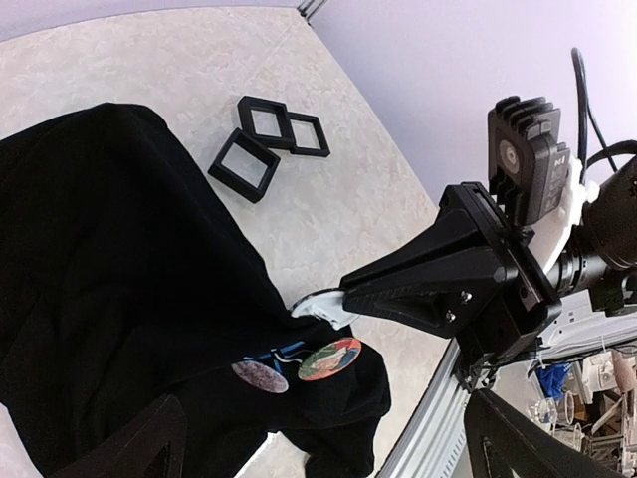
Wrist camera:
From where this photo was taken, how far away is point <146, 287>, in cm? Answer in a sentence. The camera sees point <146, 287> at a depth of 28.3 cm.
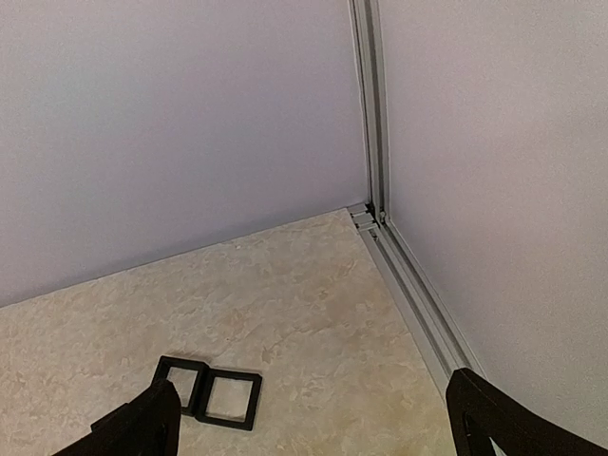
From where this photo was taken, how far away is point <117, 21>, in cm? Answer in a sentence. The camera sees point <117, 21> at a depth of 31.1 cm.
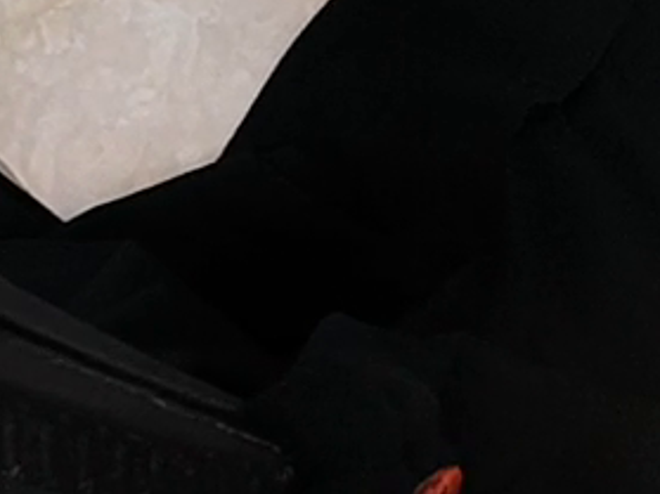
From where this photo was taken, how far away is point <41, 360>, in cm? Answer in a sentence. The camera sees point <41, 360> at a depth of 6.9 cm.
